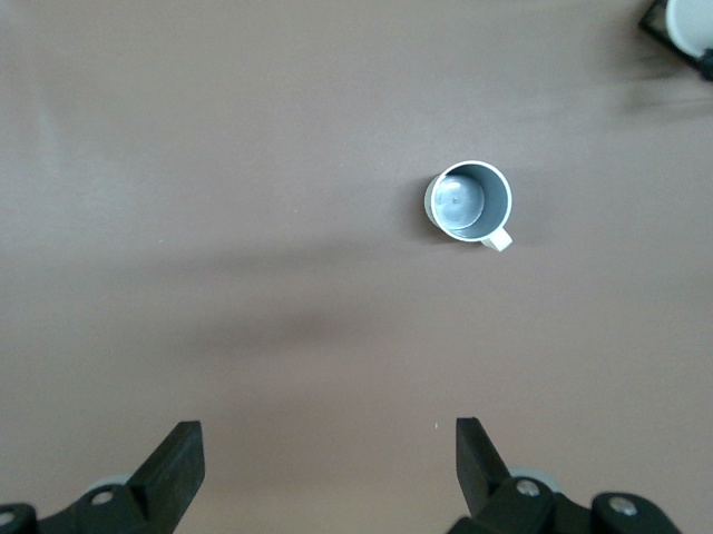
The camera is separated from the spot at 315,320 by 566 mm.
In terms of distance to the camera, between the spot at 594,514 and the spot at 693,122 the larger belongs to the spot at 693,122.
The estimated depth of the spot at 371,508 from the camera is 609 mm.
The camera's distance to the spot at 341,294 comes out to 558 mm.
The picture puts the spot at 521,134 at a depth of 516 mm.
